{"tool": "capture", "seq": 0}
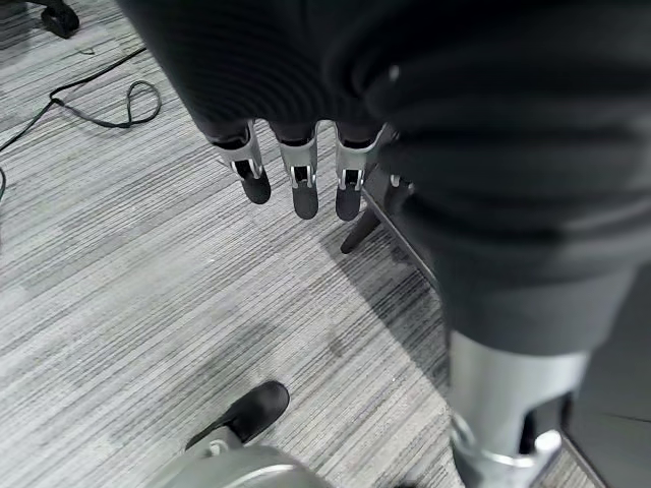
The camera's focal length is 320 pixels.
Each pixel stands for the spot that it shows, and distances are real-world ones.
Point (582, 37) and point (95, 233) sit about 71 centimetres from each other.
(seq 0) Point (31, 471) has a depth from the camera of 47 centimetres.
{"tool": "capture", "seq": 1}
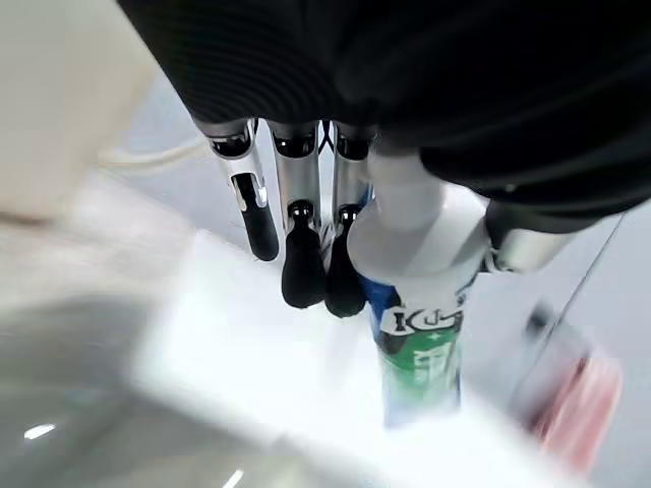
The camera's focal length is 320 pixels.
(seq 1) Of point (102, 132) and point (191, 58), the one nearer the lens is point (191, 58).
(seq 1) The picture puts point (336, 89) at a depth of 7 centimetres.
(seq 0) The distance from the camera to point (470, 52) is 4 centimetres.
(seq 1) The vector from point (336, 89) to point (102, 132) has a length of 46 centimetres.
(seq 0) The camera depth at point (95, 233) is 58 centimetres.
